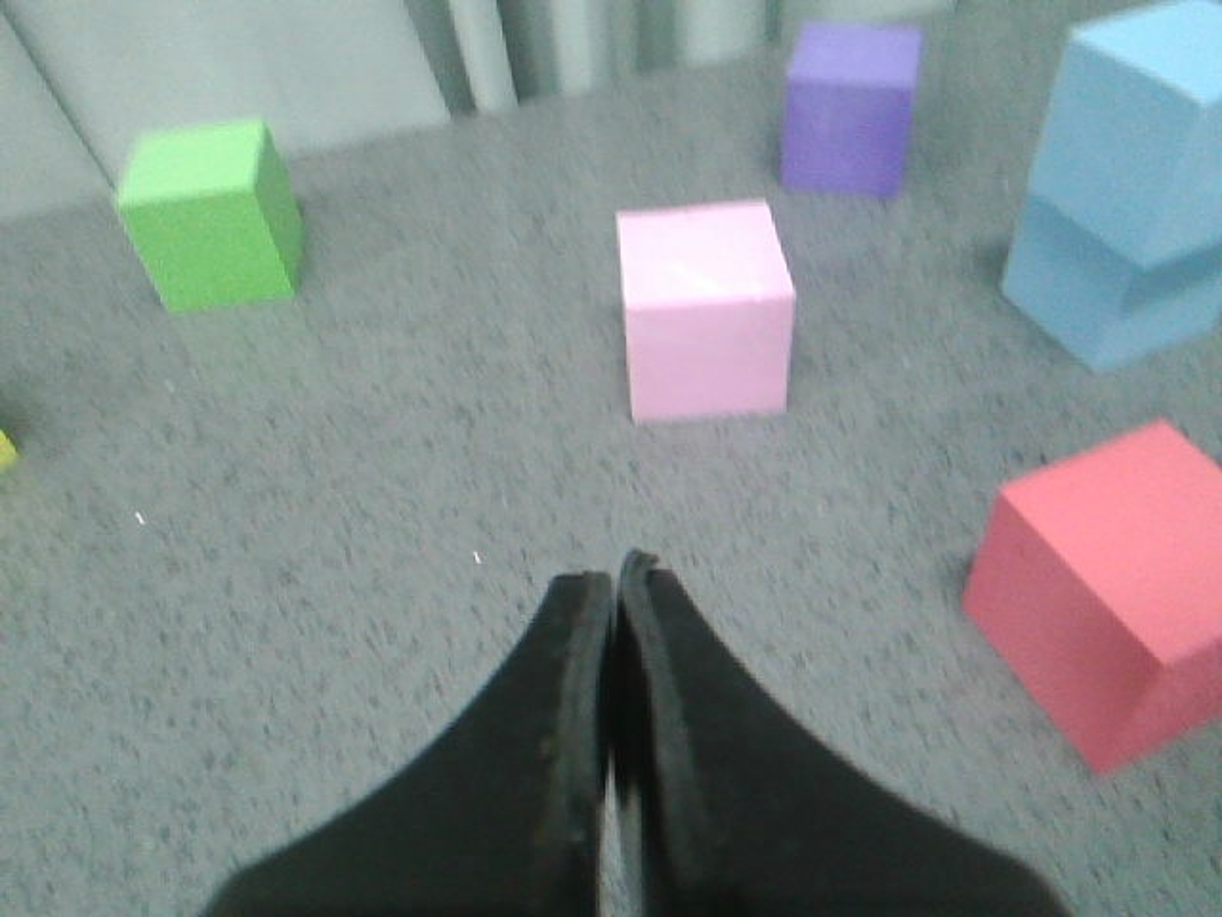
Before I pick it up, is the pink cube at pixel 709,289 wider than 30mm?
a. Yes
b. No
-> a
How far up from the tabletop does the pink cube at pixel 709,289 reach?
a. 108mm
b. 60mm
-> b
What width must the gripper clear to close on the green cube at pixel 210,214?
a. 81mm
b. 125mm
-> a
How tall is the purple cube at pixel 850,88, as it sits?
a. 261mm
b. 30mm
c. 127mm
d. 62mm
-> d
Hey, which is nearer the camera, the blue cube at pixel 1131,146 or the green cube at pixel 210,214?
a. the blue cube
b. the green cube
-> a
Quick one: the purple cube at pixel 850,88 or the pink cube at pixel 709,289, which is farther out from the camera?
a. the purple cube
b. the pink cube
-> a
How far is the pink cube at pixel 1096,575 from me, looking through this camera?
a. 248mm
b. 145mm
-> a
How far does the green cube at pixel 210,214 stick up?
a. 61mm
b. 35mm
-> a
